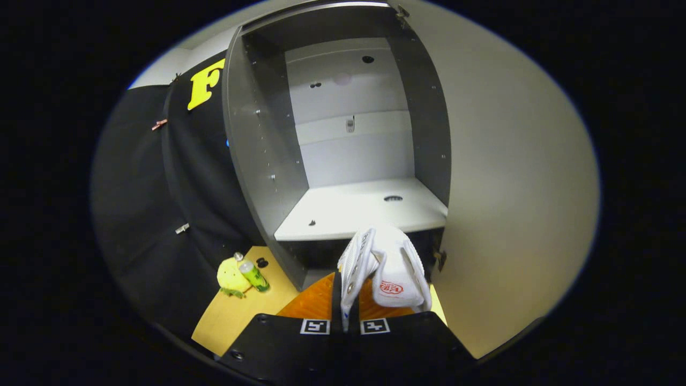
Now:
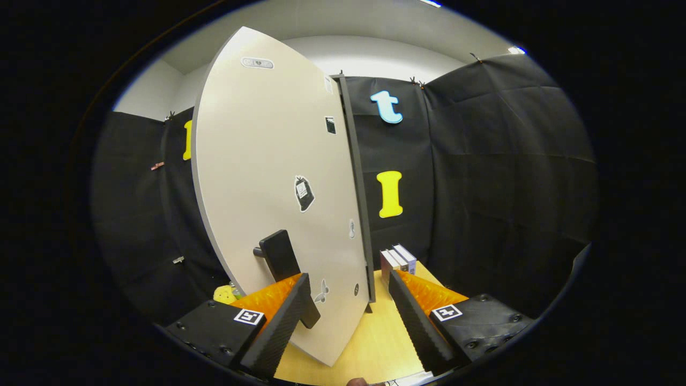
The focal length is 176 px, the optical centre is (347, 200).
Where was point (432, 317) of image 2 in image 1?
on the gripper
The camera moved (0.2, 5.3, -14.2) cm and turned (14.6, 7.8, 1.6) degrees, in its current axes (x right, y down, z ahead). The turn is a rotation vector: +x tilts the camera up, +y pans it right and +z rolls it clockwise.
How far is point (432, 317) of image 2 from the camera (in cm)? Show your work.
Match in image 1: it moves with the camera, so can't triangulate
Depth by eye ≈ 6.4 cm
